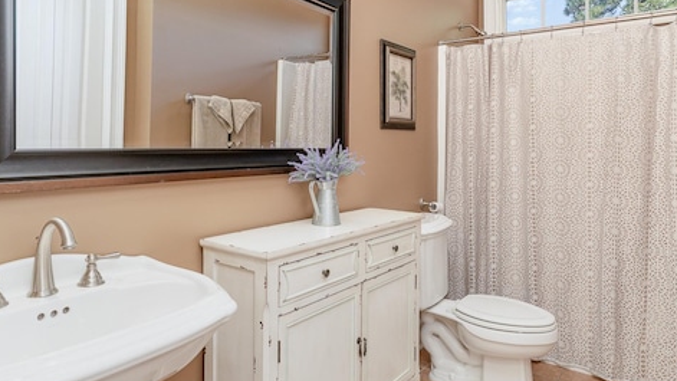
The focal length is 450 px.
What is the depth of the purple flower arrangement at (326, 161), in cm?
179.2
